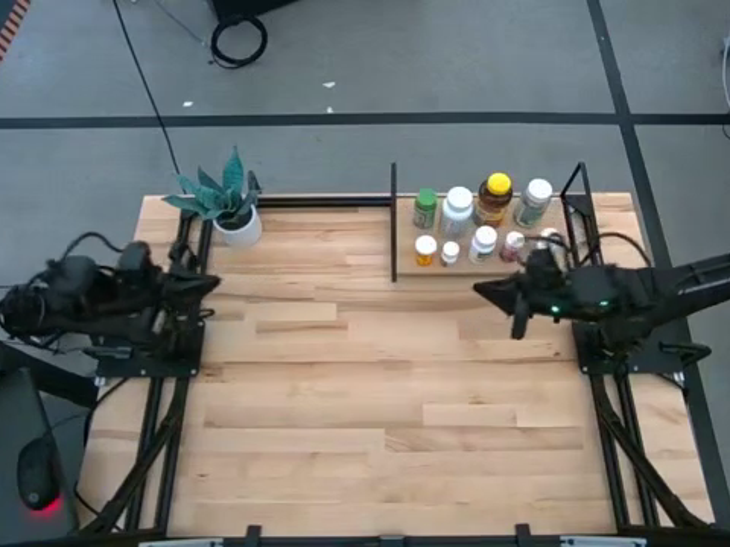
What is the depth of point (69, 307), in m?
0.722
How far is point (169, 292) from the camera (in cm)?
71.0
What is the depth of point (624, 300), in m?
0.716
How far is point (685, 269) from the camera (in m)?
0.737
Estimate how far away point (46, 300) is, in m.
0.798
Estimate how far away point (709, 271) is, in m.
0.729
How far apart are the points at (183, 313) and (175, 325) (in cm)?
22.1
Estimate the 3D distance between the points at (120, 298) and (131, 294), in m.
0.032
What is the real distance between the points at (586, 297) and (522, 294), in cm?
12.4
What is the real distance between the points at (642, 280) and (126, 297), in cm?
77.9
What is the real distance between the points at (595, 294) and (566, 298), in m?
0.082
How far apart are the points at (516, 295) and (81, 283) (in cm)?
64.3
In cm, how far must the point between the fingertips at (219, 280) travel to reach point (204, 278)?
2.4
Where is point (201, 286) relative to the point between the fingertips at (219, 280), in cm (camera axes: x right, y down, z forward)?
-2.5, 0.9, -0.8
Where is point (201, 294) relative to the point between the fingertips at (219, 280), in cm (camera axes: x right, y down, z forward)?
-2.8, 2.1, 0.0
